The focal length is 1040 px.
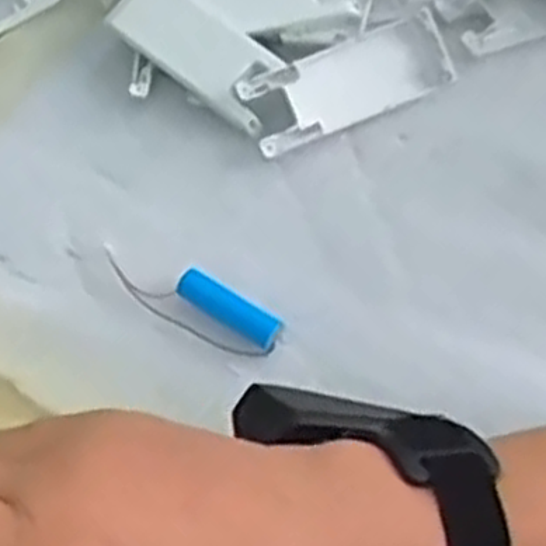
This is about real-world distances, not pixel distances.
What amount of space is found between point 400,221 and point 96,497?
0.27 meters

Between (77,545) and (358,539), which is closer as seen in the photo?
(77,545)

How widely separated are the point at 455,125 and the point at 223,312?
6.24 inches

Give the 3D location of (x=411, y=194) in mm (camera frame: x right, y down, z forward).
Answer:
(65, -37, 505)

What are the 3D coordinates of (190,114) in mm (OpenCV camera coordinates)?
(-42, -79, 524)

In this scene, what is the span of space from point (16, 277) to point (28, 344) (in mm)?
37

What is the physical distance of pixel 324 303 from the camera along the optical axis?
467 millimetres

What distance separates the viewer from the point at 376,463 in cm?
30.3

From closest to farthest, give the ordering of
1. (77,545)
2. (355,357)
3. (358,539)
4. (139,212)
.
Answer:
(77,545)
(358,539)
(355,357)
(139,212)

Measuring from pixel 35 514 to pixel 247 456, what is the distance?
0.07m

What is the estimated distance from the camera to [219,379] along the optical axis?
0.45m

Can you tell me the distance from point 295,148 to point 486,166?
92mm

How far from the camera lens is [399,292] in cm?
47.5

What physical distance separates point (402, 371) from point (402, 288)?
1.86 inches

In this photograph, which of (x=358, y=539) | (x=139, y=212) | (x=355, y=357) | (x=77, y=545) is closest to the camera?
(x=77, y=545)

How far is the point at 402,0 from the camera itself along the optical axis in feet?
1.83

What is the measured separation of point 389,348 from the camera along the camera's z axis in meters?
0.45

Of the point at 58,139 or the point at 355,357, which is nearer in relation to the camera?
the point at 355,357

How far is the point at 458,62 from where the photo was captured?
1.749ft

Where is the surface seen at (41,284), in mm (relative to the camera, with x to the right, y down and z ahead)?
(-107, 5, 474)

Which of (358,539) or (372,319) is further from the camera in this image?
(372,319)

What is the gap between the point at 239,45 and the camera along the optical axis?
0.53m

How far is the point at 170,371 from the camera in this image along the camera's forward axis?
0.45 metres
